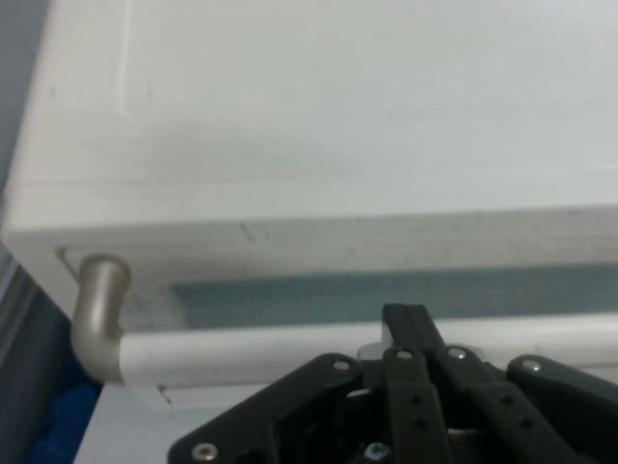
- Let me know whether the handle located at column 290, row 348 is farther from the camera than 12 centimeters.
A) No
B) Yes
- B
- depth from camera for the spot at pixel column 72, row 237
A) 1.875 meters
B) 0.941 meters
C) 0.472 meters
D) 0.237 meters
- D
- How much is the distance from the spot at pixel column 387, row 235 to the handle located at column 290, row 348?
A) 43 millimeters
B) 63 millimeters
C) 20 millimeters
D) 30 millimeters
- B
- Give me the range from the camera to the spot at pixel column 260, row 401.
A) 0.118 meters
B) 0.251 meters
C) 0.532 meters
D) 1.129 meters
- A
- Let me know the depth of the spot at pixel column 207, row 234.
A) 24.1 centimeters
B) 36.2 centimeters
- A
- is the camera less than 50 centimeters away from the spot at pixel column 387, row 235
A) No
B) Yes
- B
